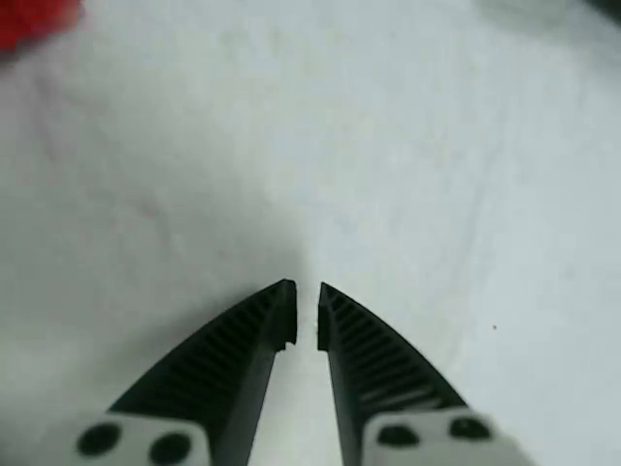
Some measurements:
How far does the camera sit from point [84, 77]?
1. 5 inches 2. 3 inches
1
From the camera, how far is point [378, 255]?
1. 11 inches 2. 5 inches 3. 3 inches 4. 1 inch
2
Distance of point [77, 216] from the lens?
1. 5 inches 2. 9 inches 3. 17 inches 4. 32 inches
1
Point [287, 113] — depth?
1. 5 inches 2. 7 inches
1
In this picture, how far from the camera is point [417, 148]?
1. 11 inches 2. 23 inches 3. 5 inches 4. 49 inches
3
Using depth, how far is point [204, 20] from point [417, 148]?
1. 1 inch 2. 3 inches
2
